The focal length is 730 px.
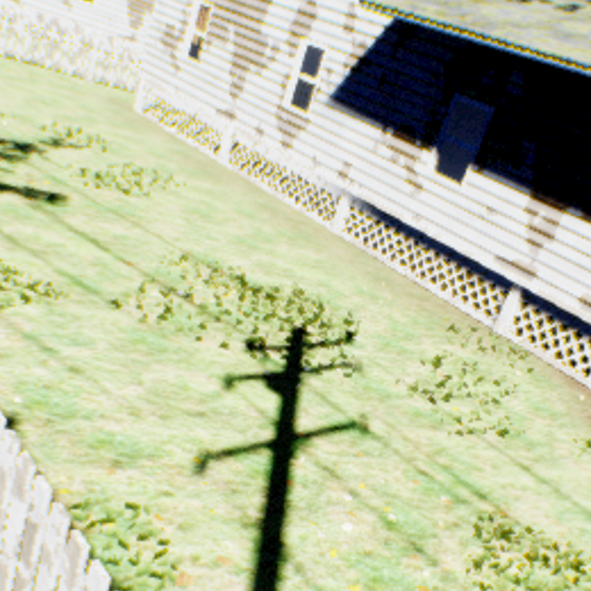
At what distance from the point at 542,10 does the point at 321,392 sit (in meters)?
10.6

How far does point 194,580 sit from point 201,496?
3.28 feet

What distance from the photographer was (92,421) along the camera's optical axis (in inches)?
247

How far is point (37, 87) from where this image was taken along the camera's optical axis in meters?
22.2

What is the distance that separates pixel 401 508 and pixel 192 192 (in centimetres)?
1094

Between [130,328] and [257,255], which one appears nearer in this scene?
[130,328]

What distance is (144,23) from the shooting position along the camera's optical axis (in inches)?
1453

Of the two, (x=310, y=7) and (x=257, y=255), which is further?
(x=310, y=7)

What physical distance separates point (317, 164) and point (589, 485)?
1093 centimetres

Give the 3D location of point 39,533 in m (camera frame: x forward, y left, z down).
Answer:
(3.22, 1.13, 1.07)

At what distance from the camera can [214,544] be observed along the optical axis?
5.16 metres

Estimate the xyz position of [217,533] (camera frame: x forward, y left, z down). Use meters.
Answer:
(5.30, 0.58, 1.79)

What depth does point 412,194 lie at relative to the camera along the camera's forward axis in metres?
15.1

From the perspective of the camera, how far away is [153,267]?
10647 mm

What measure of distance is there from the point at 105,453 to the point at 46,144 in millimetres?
11261

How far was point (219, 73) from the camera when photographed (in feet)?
67.2

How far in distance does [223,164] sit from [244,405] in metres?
13.7

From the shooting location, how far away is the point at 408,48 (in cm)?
1543

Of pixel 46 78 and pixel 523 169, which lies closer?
pixel 523 169

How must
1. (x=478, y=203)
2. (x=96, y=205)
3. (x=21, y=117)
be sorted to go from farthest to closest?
(x=21, y=117), (x=478, y=203), (x=96, y=205)

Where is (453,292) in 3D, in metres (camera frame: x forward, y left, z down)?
(15.41, -3.40, 0.01)

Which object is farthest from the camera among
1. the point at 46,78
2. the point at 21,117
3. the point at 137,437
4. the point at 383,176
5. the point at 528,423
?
the point at 46,78

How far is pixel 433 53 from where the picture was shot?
48.9ft
